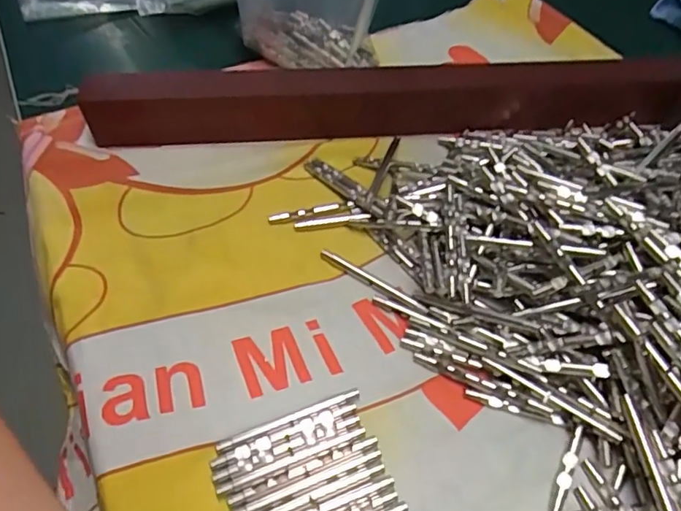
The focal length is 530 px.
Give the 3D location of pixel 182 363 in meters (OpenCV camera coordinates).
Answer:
(-0.078, 0.054, 0.266)

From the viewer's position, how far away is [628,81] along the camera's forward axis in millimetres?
353

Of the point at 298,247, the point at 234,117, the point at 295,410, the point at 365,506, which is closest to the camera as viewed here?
the point at 365,506

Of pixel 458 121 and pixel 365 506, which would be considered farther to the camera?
pixel 458 121

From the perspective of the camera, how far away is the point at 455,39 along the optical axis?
1.408 feet

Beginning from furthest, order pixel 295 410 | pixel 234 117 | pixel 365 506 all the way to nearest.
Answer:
1. pixel 234 117
2. pixel 295 410
3. pixel 365 506

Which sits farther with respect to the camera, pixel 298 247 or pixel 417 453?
pixel 298 247

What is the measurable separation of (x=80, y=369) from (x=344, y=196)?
0.559 ft

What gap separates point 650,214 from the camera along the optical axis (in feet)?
0.902

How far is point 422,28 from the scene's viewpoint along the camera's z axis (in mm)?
440

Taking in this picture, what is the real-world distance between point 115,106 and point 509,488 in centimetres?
30.2

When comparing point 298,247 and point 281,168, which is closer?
point 298,247

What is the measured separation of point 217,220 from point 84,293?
0.082 meters

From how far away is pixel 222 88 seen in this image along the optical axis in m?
0.326

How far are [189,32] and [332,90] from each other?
177mm

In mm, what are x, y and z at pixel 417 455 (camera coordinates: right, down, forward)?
(35, 91, 239)

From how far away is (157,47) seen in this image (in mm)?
429

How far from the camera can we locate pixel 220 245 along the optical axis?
0.310m

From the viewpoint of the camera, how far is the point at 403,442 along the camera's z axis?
0.242 meters

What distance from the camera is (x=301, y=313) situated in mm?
283

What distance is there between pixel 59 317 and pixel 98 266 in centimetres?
3.3

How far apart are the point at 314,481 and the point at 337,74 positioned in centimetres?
23.6

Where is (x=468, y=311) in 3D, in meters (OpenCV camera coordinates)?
(0.066, 0.029, 0.270)
